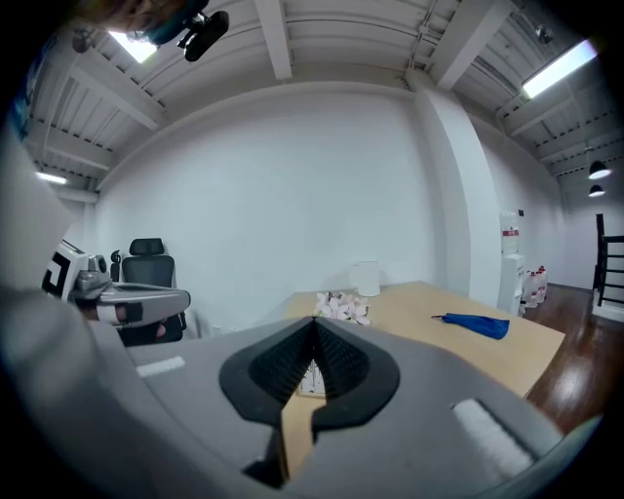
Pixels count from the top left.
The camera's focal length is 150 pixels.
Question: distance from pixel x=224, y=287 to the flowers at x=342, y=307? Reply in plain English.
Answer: Measured point to point, pixel x=224, y=287 and the flowers at x=342, y=307 are 111.6 centimetres apart.

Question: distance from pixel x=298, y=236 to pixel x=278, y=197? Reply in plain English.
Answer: Measured point to point, pixel x=298, y=236 and pixel x=278, y=197 are 33.4 centimetres apart.

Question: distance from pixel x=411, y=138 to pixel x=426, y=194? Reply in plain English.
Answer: Measured point to point, pixel x=411, y=138 and pixel x=426, y=194 are 53.8 centimetres apart.

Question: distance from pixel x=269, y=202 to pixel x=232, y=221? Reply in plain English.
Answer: Measured point to point, pixel x=269, y=202 and pixel x=232, y=221 are 34.1 centimetres apart.

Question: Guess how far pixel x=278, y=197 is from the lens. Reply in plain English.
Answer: Looking through the camera, pixel x=278, y=197 is about 105.5 centimetres away.

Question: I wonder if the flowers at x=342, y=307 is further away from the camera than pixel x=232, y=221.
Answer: no

